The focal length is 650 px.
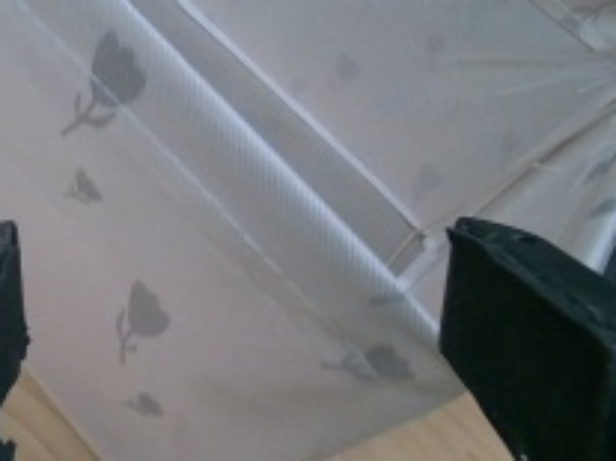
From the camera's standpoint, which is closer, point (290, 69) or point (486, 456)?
point (486, 456)

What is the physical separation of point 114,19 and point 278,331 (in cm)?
9.1

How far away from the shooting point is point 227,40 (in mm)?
484

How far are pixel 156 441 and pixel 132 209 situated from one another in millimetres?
103

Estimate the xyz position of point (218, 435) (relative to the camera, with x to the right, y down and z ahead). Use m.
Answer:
(-0.030, 0.069, 0.217)

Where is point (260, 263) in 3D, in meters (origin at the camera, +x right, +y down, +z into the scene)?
(-0.012, 0.008, 0.164)

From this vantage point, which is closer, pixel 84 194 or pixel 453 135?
pixel 84 194

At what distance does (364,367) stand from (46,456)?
6.93 inches

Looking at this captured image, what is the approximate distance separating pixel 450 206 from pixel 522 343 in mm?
372

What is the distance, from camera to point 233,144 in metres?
0.152

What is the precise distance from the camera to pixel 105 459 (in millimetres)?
272

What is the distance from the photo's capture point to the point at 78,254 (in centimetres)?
20.7

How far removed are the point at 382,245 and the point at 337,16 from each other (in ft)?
0.504

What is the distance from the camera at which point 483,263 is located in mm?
94

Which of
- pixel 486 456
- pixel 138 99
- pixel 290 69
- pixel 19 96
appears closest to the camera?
pixel 138 99

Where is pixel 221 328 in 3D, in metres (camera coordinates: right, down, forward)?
(-0.025, 0.028, 0.183)

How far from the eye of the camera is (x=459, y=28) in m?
0.398

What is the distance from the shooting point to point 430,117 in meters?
0.432

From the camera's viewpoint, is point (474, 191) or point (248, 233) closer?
point (248, 233)

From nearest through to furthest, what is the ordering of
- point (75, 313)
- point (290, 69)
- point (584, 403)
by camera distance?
point (584, 403), point (75, 313), point (290, 69)

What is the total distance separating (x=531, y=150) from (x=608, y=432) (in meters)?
0.350

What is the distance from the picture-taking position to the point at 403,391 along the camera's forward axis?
0.557 ft

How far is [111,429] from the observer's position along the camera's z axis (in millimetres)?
254
